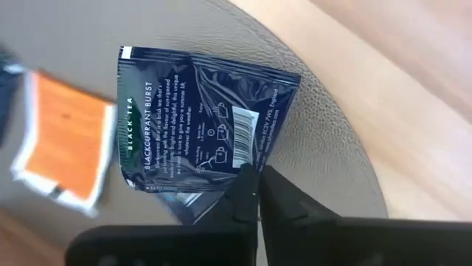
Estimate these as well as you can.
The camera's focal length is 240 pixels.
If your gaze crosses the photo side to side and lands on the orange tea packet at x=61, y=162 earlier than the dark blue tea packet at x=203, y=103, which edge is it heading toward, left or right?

right

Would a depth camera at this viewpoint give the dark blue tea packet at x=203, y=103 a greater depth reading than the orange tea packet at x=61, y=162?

no

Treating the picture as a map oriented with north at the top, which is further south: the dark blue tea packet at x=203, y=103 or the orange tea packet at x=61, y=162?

the orange tea packet

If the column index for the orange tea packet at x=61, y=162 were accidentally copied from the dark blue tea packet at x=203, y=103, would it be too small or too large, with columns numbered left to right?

too large

